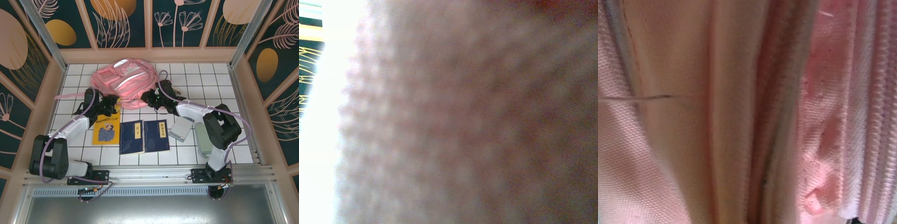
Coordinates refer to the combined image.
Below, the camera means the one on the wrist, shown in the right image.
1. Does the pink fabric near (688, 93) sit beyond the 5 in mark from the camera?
No.
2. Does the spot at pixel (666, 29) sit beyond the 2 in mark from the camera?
Yes.
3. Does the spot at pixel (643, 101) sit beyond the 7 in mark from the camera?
No.
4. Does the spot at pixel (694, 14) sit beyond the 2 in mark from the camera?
Yes.
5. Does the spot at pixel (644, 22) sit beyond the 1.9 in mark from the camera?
Yes.
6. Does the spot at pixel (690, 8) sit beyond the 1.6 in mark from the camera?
Yes.
